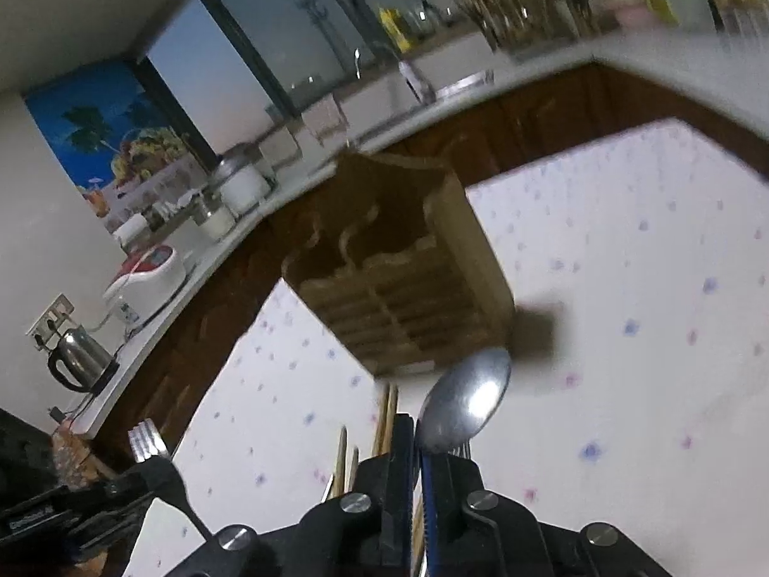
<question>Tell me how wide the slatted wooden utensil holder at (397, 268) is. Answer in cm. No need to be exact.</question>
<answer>It measures about 15 cm.</answer>
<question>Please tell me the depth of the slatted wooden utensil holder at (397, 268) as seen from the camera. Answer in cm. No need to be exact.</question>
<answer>I'd estimate 27 cm.</answer>
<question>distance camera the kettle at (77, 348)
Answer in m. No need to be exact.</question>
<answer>0.90 m, roughly.</answer>
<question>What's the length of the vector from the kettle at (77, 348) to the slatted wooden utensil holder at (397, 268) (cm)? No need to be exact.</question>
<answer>About 123 cm apart.</answer>
